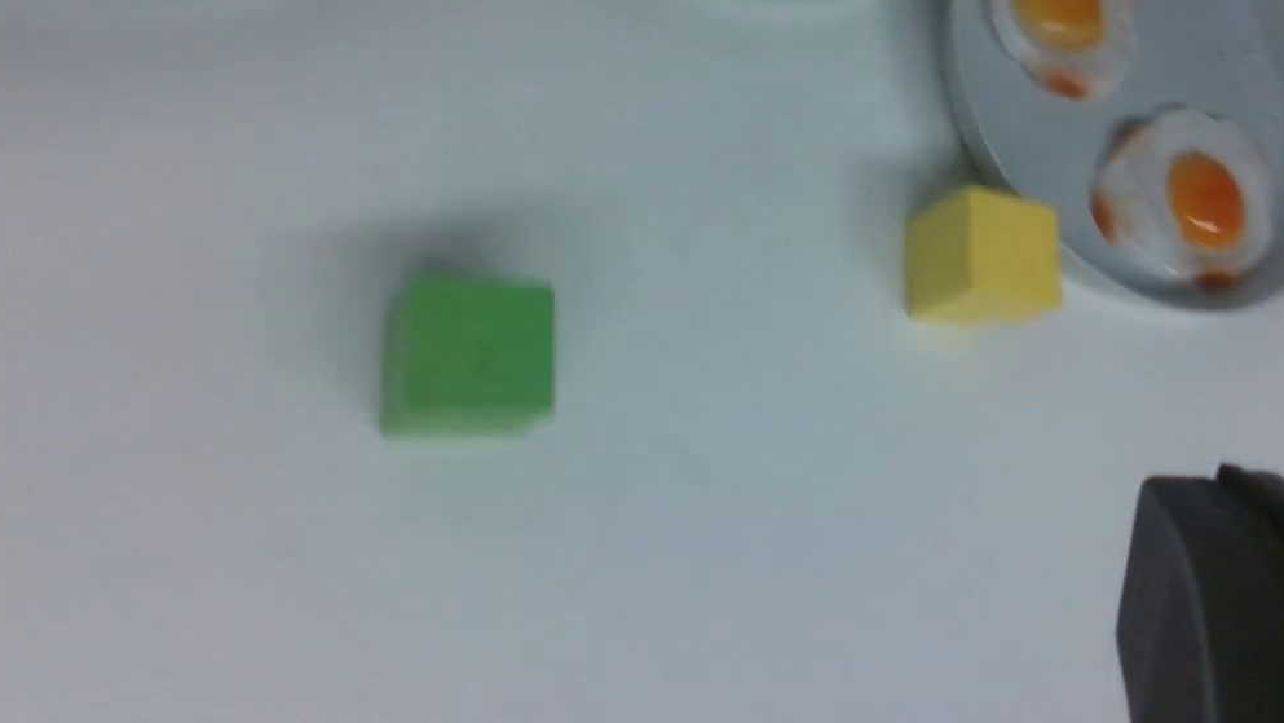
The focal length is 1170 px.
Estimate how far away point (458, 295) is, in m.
0.276
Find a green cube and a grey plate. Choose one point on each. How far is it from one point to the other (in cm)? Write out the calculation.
Green cube: at (472, 326), depth ≈ 27.5 cm
Grey plate: at (1231, 61), depth ≈ 47.9 cm
Offset across the image ≈ 27.9 cm
Depth offset = 47.9 − 27.5 = 20.4 cm
Distance = √(offset across the image² + depth offset²) = √(27.9² + 20.4²) = 34.6 cm
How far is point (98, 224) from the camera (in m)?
0.277
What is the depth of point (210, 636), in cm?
26.3
